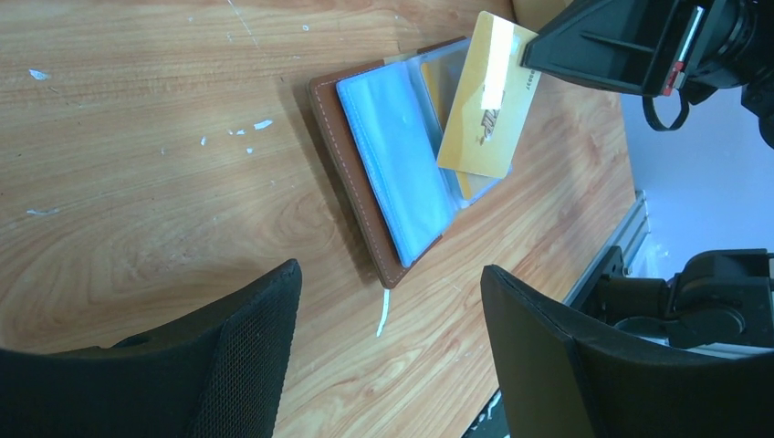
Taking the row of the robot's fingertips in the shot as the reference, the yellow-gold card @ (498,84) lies above it.
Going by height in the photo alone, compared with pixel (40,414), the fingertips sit higher.
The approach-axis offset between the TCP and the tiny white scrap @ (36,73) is 0.022 meters.
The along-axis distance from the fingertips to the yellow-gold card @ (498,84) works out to 0.123 meters.
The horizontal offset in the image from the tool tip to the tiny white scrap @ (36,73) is 0.103 meters to the left.
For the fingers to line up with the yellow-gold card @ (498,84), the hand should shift 0.058 meters to the right.
